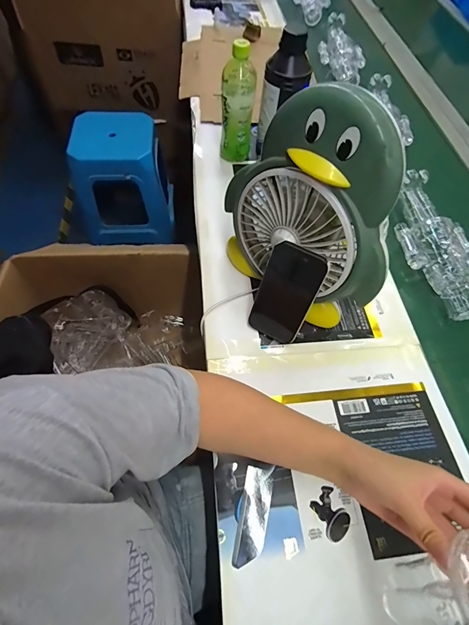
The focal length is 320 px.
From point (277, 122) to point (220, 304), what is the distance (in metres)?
0.26

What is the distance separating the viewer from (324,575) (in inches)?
14.14

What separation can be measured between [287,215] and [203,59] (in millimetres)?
814

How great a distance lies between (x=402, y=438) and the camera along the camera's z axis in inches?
17.26

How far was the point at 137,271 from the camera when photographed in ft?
2.54

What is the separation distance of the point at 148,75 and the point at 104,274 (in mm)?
941

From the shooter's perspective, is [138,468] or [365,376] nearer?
[138,468]

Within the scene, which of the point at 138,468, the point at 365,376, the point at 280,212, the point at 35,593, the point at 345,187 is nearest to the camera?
the point at 35,593

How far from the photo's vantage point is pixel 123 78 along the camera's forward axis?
4.036 ft

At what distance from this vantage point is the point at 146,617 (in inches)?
9.88

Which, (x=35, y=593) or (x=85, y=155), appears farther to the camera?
(x=85, y=155)

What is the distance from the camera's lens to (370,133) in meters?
0.31

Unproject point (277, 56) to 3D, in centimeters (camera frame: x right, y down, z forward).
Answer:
(7.7, -45.8, 57.7)

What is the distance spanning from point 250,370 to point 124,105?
4.419 ft

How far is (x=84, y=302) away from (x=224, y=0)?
3.811 feet

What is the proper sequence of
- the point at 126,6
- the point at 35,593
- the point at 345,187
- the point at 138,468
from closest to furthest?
the point at 35,593
the point at 138,468
the point at 345,187
the point at 126,6

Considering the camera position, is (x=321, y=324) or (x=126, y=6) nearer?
(x=321, y=324)

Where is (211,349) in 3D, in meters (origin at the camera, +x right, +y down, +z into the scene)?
(-0.034, 0.056, 0.485)

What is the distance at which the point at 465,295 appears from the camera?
524 millimetres

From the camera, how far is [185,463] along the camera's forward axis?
554 mm

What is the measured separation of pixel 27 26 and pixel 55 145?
557 millimetres

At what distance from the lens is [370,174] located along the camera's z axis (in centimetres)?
33.4

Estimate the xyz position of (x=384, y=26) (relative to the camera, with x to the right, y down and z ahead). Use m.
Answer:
(0.502, -0.960, 1.081)
